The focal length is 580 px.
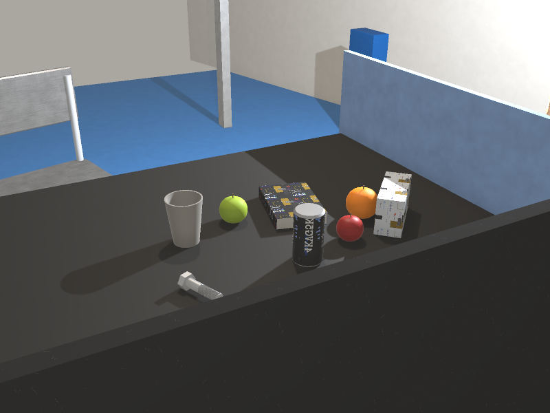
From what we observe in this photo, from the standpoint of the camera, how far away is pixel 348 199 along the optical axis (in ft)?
4.586

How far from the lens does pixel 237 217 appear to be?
4.479ft

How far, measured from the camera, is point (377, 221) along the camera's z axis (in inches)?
52.56

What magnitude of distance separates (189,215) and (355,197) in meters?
0.402

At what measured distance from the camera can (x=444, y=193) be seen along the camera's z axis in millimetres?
1556

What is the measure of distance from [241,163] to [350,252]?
1.879 ft

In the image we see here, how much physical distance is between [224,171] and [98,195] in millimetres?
359

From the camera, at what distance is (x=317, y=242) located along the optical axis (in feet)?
3.935

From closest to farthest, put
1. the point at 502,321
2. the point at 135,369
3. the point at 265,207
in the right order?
1. the point at 135,369
2. the point at 502,321
3. the point at 265,207

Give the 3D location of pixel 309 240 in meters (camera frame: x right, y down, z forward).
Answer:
(0.070, 0.070, 1.192)

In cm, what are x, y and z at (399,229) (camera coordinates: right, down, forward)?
(28.5, 5.3, 132.8)

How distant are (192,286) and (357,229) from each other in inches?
15.51

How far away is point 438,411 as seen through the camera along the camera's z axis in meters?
0.659

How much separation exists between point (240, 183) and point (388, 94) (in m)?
0.514

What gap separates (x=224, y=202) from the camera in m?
1.371

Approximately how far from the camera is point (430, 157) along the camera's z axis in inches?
63.26

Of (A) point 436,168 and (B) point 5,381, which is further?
(A) point 436,168

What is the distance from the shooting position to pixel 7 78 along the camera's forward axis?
215.0 centimetres

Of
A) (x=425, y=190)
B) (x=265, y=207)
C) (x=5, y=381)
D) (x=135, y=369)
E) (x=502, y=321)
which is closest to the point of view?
(x=5, y=381)

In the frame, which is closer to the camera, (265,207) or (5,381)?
(5,381)

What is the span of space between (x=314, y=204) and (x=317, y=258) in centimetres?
11.2

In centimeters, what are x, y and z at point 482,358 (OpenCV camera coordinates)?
(23.6, 17.3, 65.9)
